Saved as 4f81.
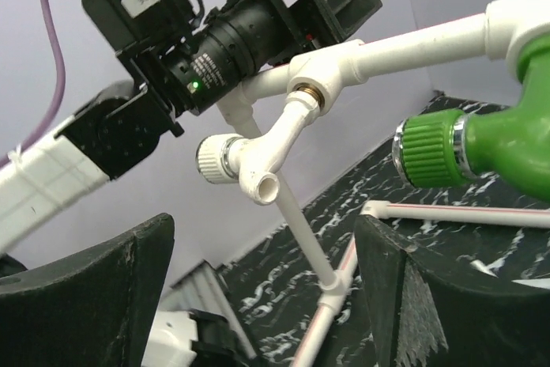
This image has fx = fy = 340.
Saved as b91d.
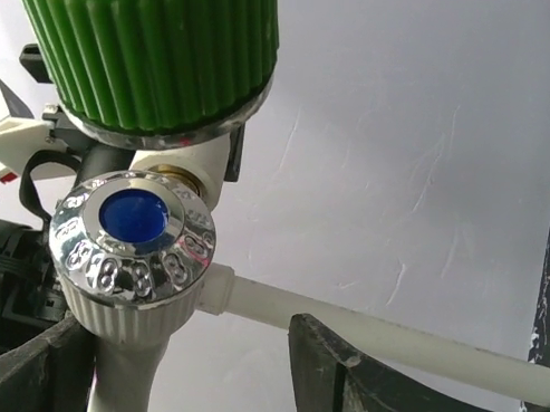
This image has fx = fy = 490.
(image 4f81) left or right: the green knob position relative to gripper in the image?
right

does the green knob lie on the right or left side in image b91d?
left

